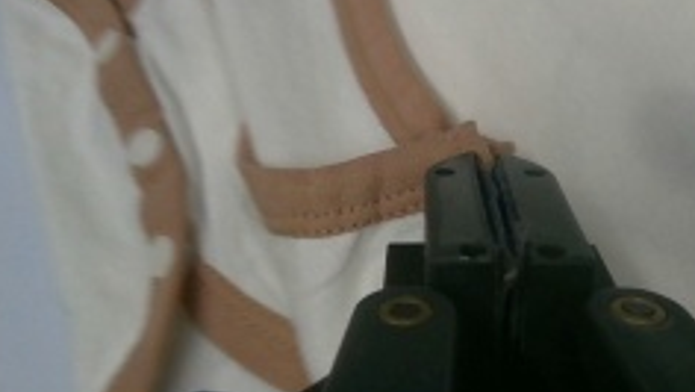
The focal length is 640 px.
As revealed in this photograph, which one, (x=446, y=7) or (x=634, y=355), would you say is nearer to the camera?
(x=634, y=355)

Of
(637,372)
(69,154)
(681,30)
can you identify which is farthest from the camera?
(69,154)

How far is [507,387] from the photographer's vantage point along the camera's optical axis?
8.0 centimetres

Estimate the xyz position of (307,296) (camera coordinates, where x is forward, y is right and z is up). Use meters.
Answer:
(0.115, -0.007, -0.018)

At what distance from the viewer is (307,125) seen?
0.132 metres

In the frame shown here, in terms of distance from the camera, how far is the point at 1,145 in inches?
6.59

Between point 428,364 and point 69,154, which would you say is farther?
point 69,154

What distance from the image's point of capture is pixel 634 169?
4.85 inches

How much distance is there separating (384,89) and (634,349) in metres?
0.081

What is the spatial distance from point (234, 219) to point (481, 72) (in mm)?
62

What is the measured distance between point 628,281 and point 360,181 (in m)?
0.054

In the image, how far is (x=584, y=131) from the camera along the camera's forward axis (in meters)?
0.128

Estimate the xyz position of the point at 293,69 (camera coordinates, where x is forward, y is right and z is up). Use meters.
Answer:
(0.141, -0.011, 0.028)

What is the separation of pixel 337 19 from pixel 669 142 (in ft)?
0.250

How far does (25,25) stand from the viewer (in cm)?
17.4

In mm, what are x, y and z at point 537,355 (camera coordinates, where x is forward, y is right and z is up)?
(77, 23, -19)

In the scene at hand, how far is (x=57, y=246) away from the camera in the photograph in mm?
151

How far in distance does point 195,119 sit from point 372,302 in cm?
9.1

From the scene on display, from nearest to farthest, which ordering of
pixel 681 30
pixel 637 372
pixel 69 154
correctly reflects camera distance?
pixel 637 372
pixel 681 30
pixel 69 154

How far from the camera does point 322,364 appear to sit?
0.102 metres

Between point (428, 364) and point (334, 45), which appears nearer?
point (428, 364)

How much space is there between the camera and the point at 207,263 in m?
0.138
